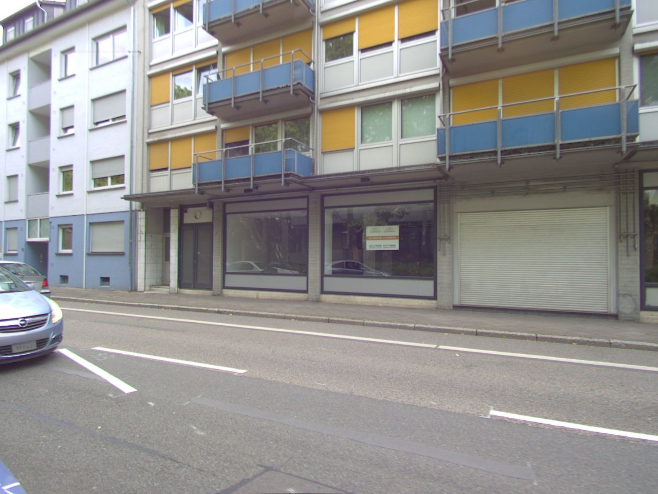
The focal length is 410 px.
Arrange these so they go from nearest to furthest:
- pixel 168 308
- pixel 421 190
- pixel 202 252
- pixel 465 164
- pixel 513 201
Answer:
pixel 465 164 → pixel 513 201 → pixel 421 190 → pixel 168 308 → pixel 202 252

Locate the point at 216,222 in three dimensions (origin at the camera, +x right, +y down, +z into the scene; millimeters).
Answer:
(-4114, -890, 14795)

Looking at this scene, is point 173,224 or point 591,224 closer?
point 591,224

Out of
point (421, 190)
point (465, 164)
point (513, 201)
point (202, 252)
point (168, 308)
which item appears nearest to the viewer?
point (465, 164)

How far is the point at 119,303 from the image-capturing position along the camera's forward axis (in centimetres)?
1380

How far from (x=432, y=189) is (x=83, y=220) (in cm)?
1559

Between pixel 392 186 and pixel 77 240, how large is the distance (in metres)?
15.0

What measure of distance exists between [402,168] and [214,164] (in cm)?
610

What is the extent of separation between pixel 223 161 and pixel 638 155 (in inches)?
422

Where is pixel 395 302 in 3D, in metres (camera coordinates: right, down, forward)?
(1.91, 1.56, 11.97)

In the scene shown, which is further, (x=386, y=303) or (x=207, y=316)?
(x=386, y=303)

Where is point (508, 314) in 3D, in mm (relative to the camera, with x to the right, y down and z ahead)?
(4508, 1652, 10706)

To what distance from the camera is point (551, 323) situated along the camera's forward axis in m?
9.72

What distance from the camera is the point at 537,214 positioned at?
10.6 m

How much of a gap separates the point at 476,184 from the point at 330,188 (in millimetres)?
4267

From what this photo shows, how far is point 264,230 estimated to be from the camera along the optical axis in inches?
675

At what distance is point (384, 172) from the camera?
11137mm

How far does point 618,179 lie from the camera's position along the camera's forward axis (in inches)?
385

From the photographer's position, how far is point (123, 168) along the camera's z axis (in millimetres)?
17190

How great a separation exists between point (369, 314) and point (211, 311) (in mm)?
4598

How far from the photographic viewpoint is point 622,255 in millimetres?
9730

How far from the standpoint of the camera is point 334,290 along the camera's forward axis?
42.1ft

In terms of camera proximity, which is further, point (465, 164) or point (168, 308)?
point (168, 308)
